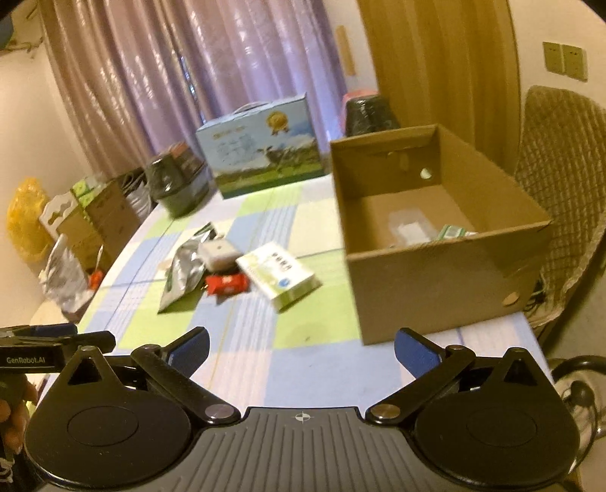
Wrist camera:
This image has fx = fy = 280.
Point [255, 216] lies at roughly 0.60 m from the camera.
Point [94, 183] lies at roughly 1.25 m from the camera.
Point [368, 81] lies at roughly 0.74 m from the camera.
